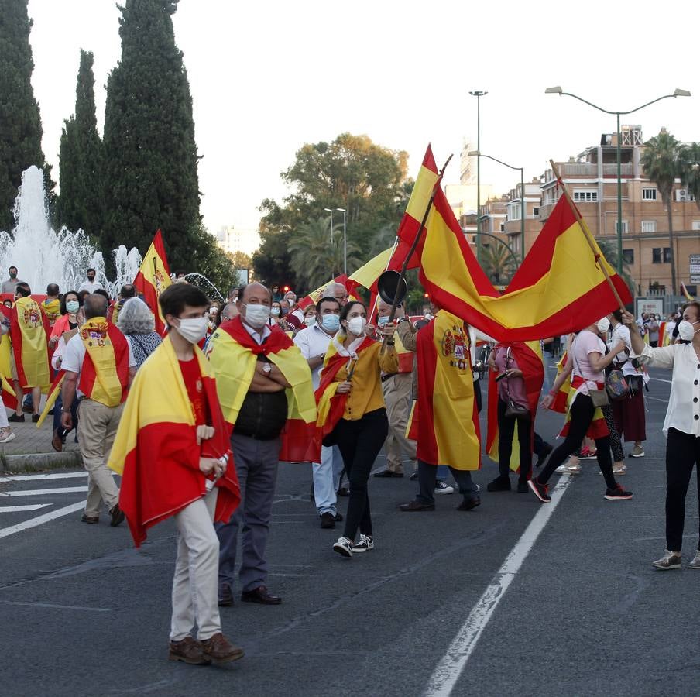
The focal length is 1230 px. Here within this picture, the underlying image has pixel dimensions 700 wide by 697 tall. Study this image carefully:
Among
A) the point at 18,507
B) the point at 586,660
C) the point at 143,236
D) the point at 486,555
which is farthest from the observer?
the point at 143,236

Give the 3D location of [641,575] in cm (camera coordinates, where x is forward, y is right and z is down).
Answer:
(788, 187, 146)

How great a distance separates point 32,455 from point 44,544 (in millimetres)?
4840

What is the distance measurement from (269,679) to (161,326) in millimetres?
11998

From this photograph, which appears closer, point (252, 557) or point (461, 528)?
point (252, 557)

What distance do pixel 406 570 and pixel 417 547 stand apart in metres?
0.91

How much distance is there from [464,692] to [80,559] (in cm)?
403

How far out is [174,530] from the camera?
9.75m

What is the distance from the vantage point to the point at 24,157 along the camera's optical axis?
169 feet

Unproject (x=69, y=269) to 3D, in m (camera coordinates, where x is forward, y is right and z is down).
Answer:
(43.22, -9.87, -2.79)

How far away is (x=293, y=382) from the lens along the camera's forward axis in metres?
7.27

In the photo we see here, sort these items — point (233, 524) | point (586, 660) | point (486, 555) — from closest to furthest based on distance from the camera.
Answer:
point (586, 660), point (233, 524), point (486, 555)

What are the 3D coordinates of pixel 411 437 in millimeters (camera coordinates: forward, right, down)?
(11148, 558, 811)

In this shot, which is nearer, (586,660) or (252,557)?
(586,660)

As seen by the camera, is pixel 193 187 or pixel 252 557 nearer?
pixel 252 557

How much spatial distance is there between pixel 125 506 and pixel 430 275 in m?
5.16

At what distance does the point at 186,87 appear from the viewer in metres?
52.7

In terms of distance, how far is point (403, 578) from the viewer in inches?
307

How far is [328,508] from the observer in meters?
9.93

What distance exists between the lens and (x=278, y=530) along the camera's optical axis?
9.74 meters

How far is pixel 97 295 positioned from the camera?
33.4 ft

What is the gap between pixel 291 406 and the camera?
7.47 m

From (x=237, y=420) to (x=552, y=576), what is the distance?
7.51 feet
